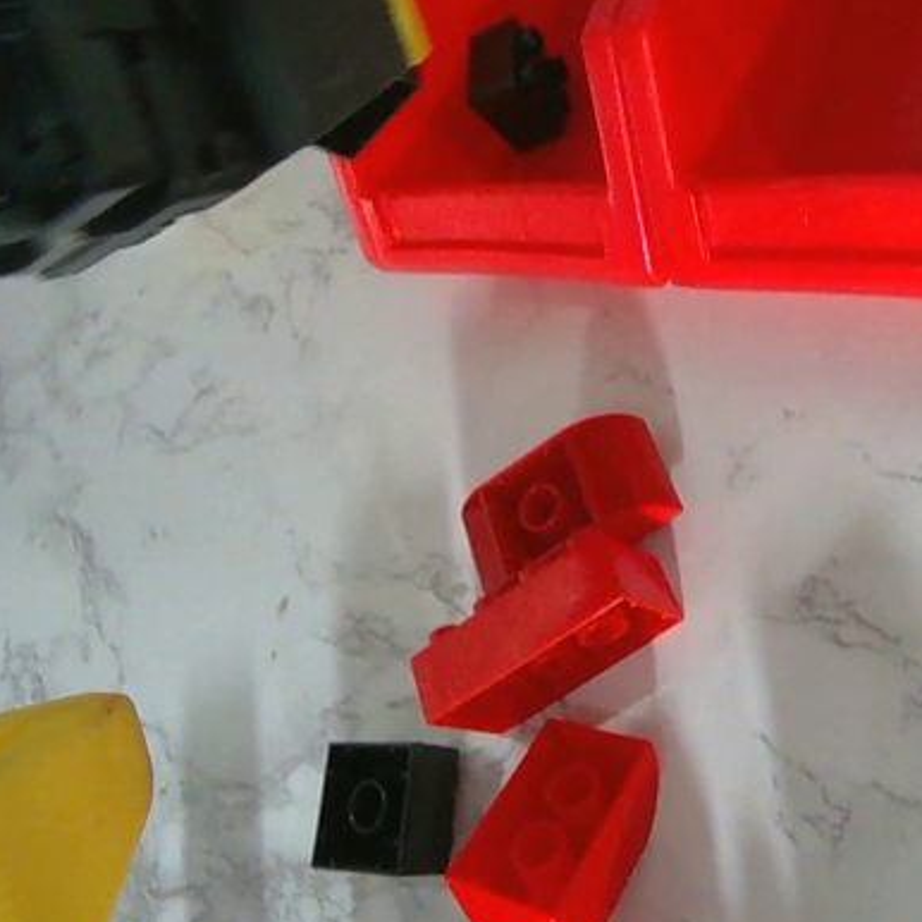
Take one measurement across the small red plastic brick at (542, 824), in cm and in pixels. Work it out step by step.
Physical span ≈ 3.6 cm
Endpoints: (494, 800), (631, 869)
Span in pixels = √((631 - 494)² + (869 - 800)²) = 153 px
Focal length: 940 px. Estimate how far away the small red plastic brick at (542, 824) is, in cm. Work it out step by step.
Depth = focal length × physical span / span in pixels = 940 × 3.6 / 153 = 22.1 cm
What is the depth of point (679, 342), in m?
0.277
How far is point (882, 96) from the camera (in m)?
0.268
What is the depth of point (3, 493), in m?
0.457
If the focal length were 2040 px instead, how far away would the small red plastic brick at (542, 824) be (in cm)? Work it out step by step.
Depth = focal length × physical span / span in pixels = 2040 × 3.6 / 153 = 48.0 cm
